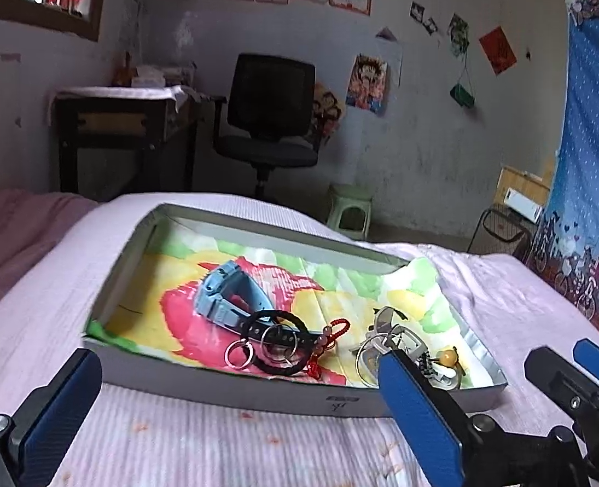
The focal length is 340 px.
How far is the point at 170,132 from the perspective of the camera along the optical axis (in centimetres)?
104.2

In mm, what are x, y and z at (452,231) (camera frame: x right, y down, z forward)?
(1290, -110, 2621)

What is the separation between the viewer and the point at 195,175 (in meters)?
2.071

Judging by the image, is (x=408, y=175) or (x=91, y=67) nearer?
(x=91, y=67)

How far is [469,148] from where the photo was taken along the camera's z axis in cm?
232.9

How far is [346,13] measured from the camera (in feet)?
5.963

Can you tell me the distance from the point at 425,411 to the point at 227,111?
73.63 inches

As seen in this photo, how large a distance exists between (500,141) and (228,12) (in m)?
2.246

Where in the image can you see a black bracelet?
(278, 341)

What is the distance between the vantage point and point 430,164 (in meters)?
2.346

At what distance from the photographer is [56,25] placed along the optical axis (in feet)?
2.236

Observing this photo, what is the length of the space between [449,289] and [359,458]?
41.3 centimetres

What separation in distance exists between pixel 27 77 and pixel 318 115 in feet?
5.657

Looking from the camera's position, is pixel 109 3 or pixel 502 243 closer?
pixel 109 3

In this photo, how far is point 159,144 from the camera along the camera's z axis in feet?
2.990

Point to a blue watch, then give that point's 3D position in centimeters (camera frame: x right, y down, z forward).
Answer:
(226, 290), at (-5.6, 3.7, 25.6)

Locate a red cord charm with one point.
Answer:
(328, 341)

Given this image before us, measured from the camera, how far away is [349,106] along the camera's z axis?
208.7 centimetres

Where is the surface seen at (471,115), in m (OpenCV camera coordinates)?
(1.360, -0.968, 2.225)

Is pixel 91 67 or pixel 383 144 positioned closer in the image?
pixel 91 67
